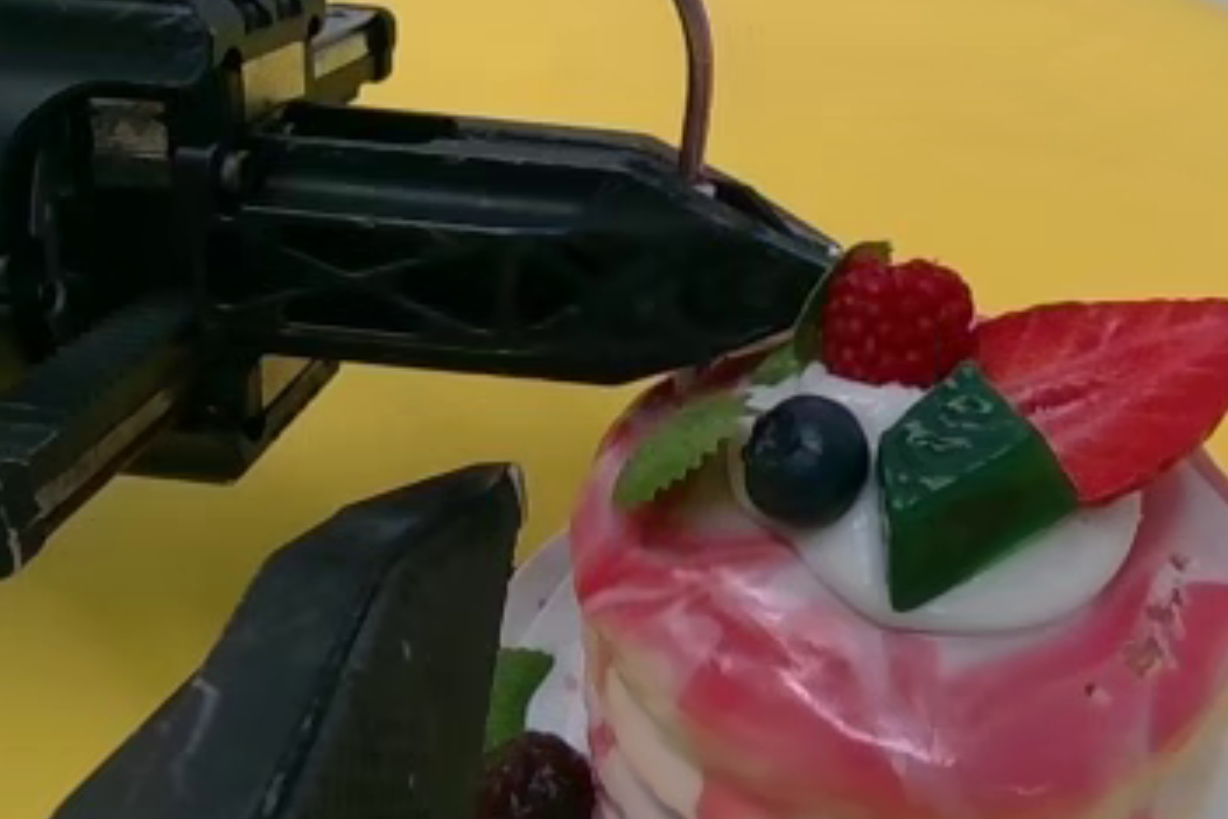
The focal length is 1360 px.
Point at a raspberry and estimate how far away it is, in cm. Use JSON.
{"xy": [900, 323], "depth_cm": 15.8}
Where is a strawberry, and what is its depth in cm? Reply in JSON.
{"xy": [1117, 383], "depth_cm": 15.4}
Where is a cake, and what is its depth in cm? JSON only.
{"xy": [907, 645], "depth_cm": 14.4}
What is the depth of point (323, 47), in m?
0.185
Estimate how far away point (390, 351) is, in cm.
16.3
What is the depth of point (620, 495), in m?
0.159
